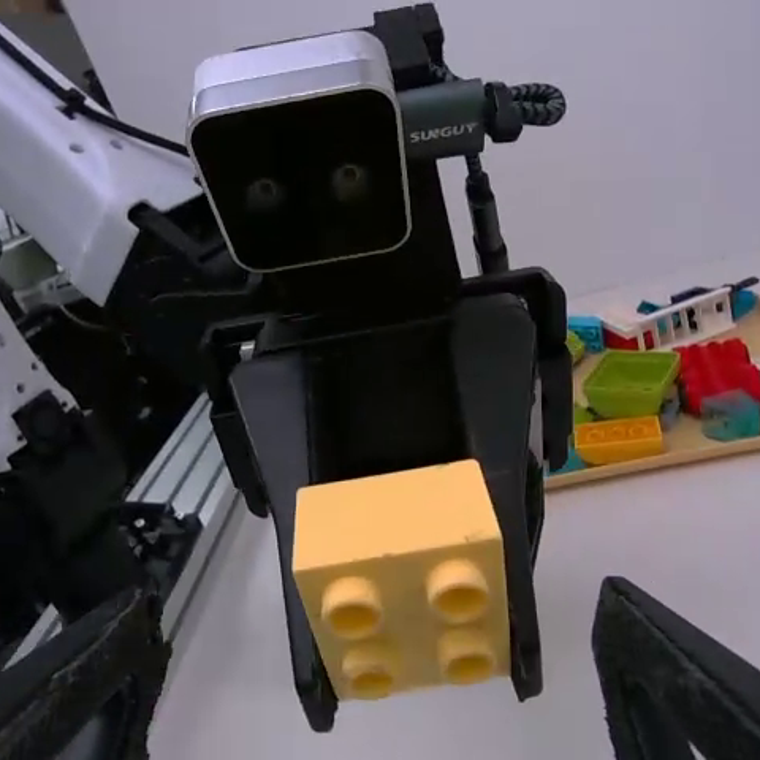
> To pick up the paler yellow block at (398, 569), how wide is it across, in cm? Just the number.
3.0
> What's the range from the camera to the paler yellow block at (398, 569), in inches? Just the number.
3.6
